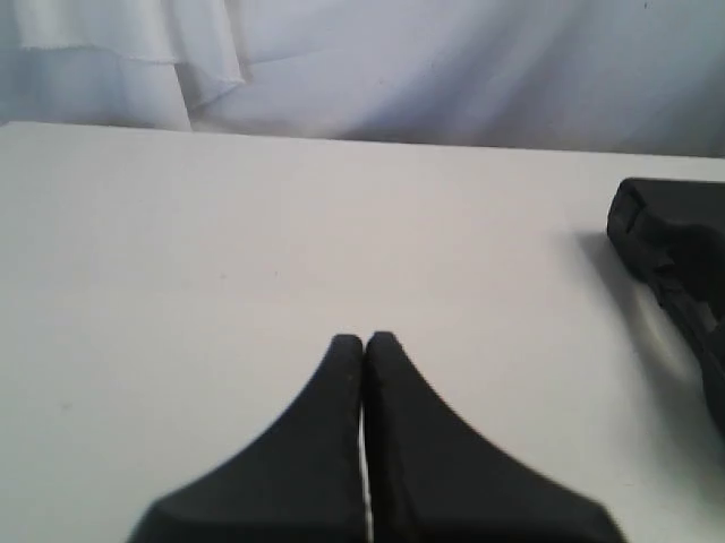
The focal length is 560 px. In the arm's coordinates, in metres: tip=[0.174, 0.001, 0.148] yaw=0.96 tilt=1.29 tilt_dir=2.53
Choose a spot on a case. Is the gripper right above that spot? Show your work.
Case: pixel (674, 260)
Where the gripper would land: below the picture
Offset right in the picture ~ 0.233 m
Offset up in the picture ~ 0.252 m
Picture right, in the arm's axes = (cos(yaw), sin(yaw)) = (cos(0.96), sin(0.96)) = (0.574, 0.819)
Picture up, in the arm's axes = (-sin(yaw), cos(yaw)) = (-0.819, 0.574)
Move = offset right * picture right + offset up * picture up = 0.233 * (0.574, 0.819) + 0.252 * (-0.819, 0.574) = (-0.073, 0.335) m
New position = tip + move = (0.174, 0.001) + (-0.073, 0.335) = (0.101, 0.336) m
Distance to move = sqrt((-0.073)**2 + 0.335**2) = 0.343 m
Lined up (within 0.02 m)? 0.343 >= 0.02, so no
